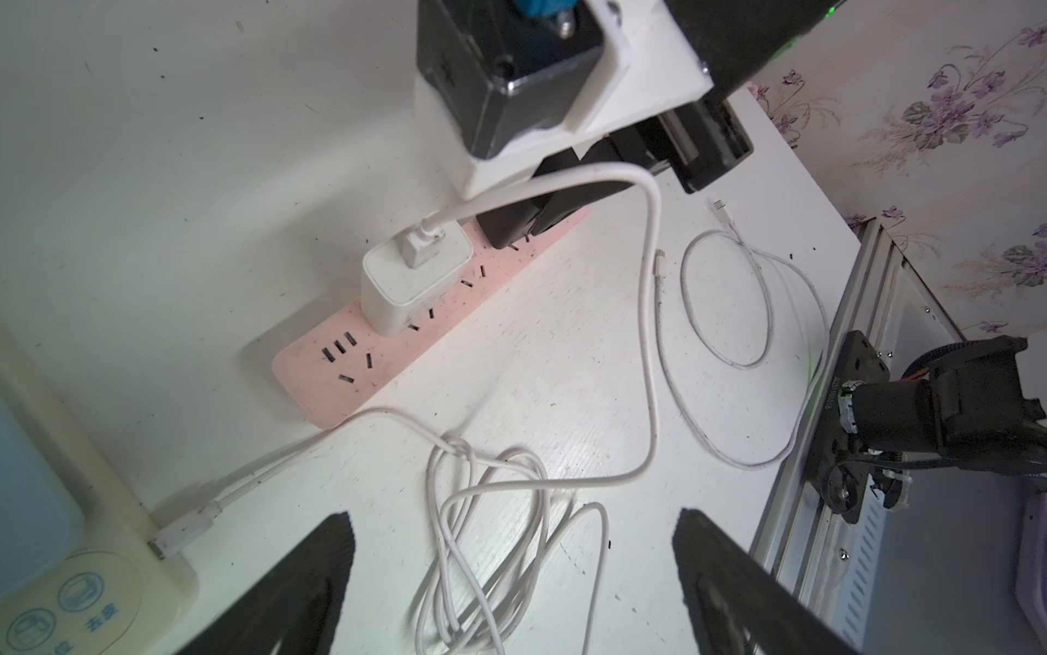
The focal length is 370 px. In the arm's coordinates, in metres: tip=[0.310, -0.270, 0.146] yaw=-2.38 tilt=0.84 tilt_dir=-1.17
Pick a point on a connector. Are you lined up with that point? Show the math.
Connector: at (181, 530)
Where the gripper would land if it went straight down: (432, 484)
Error right in the picture ≈ -0.109 m
Error up in the picture ≈ -0.012 m
Picture right, in the arm's axes = (cos(yaw), sin(yaw)) = (cos(-2.38), sin(-2.38)) = (-0.724, -0.690)
Picture up, in the arm's axes = (-sin(yaw), cos(yaw)) = (0.690, -0.724)
Move = error right × picture right + error up × picture up = -0.109 × (-0.724, -0.690) + (-0.012) × (0.690, -0.724) = (0.071, 0.084) m
New position = tip + move = (0.310, -0.270) + (0.071, 0.084) = (0.381, -0.186) m
Length of the move = √(0.071² + 0.084²) = 0.110 m
Lined up (within 0.02 m)? 0.110 ≥ 0.02, so no
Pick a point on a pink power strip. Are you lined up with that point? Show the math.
Pink power strip: at (339, 386)
Where the gripper would land if it went straight down: (432, 484)
Error right in the picture ≈ -0.053 m
Error up in the picture ≈ 0.047 m
Picture right, in the arm's axes = (cos(yaw), sin(yaw)) = (cos(-2.38), sin(-2.38)) = (-0.724, -0.690)
Picture up, in the arm's axes = (-sin(yaw), cos(yaw)) = (0.690, -0.724)
Move = error right × picture right + error up × picture up = -0.053 × (-0.724, -0.690) + 0.047 × (0.690, -0.724) = (0.071, 0.003) m
New position = tip + move = (0.310, -0.270) + (0.071, 0.003) = (0.381, -0.267) m
Length of the move = √(0.071² + 0.003²) = 0.071 m
Lined up (within 0.02 m)? 0.071 ≥ 0.02, so no
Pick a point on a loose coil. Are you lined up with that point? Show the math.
Loose coil: at (492, 511)
Where the gripper would land if it went straight down: (432, 484)
Error right in the picture ≈ 0.039 m
Error up in the picture ≈ -0.016 m
Picture right, in the arm's axes = (cos(yaw), sin(yaw)) = (cos(-2.38), sin(-2.38)) = (-0.724, -0.690)
Picture up, in the arm's axes = (-sin(yaw), cos(yaw)) = (0.690, -0.724)
Move = error right × picture right + error up × picture up = 0.039 × (-0.724, -0.690) + (-0.016) × (0.690, -0.724) = (-0.039, -0.015) m
New position = tip + move = (0.310, -0.270) + (-0.039, -0.015) = (0.271, -0.285) m
Length of the move = √((-0.039)² + (-0.015)²) = 0.042 m
Lined up (within 0.02 m)? 0.042 ≥ 0.02, so no
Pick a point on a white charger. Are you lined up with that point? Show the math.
White charger: at (413, 277)
Where the gripper would land if it went straight down: (432, 484)
Error right in the picture ≈ -0.027 m
Error up in the picture ≈ 0.083 m
Picture right, in the arm's axes = (cos(yaw), sin(yaw)) = (cos(-2.38), sin(-2.38)) = (-0.724, -0.690)
Picture up, in the arm's axes = (-sin(yaw), cos(yaw)) = (0.690, -0.724)
Move = error right × picture right + error up × picture up = -0.027 × (-0.724, -0.690) + 0.083 × (0.690, -0.724) = (0.077, -0.041) m
New position = tip + move = (0.310, -0.270) + (0.077, -0.041) = (0.387, -0.311) m
Length of the move = √(0.077² + (-0.041)²) = 0.087 m
Lined up (within 0.02 m)? 0.087 ≥ 0.02, so no
